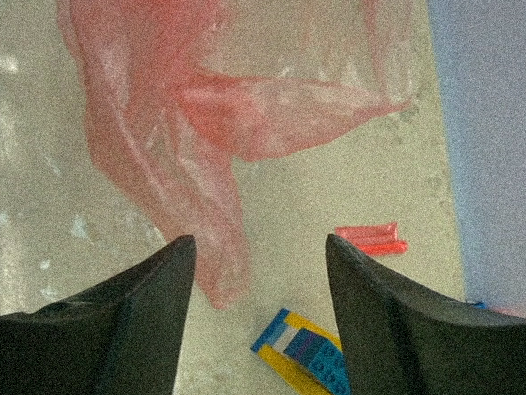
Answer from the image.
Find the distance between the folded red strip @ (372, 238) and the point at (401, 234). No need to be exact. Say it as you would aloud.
sixty millimetres
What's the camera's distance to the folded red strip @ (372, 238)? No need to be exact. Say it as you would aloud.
five hundred nine millimetres
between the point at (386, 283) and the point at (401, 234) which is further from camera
the point at (401, 234)
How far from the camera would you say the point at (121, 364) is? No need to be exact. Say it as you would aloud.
seventy-four millimetres
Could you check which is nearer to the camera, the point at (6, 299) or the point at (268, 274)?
the point at (6, 299)
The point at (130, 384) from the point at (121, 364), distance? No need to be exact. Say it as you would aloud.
nine millimetres
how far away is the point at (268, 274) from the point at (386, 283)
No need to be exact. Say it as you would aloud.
three hundred fifty-eight millimetres
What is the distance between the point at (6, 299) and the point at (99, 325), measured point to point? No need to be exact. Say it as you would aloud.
three hundred fifty-three millimetres
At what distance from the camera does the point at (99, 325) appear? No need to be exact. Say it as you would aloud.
sixty-five millimetres
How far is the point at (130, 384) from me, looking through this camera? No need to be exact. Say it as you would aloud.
seventy-nine millimetres
